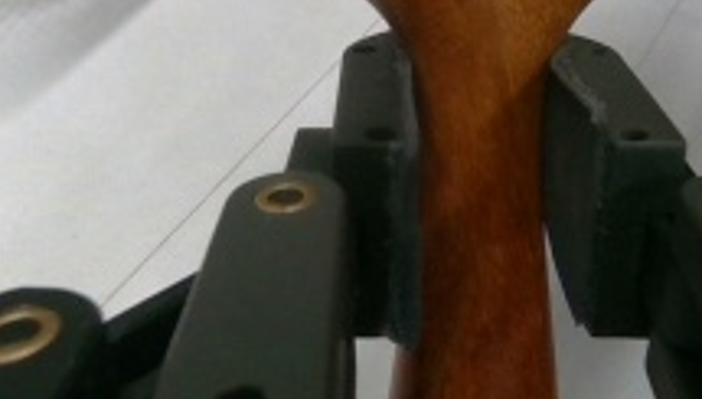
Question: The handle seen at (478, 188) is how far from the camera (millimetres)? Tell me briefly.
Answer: 101 millimeters from the camera.

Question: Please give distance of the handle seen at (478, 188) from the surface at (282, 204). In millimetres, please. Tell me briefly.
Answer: 32 millimeters or so.

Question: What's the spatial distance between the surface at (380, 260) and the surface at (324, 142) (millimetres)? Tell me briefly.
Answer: About 21 millimeters apart.

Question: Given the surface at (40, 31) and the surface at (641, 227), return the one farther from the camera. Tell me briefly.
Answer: Looks like the surface at (40, 31).

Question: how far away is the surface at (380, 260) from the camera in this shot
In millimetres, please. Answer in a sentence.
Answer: That's 89 millimeters.

